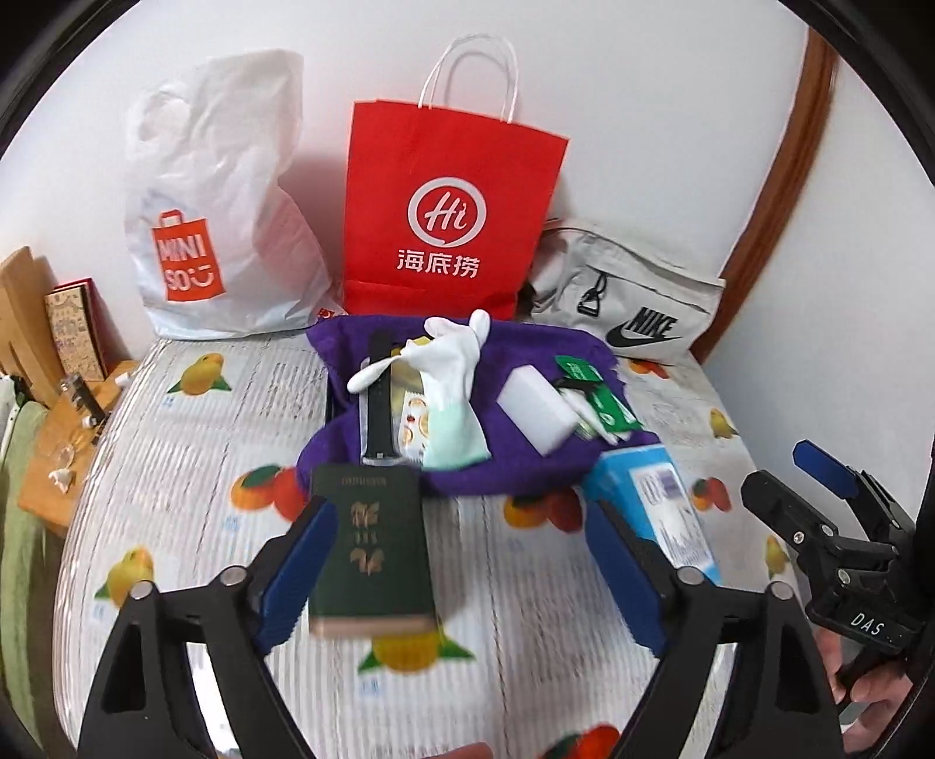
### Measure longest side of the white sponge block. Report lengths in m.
0.086

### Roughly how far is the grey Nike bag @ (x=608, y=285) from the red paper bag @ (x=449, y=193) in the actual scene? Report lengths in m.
0.243

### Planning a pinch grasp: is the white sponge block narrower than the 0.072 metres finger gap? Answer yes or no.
Yes

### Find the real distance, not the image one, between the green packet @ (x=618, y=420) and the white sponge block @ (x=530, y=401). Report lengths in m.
0.102

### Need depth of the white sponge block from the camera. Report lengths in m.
0.349

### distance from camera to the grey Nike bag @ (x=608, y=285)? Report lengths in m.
0.437

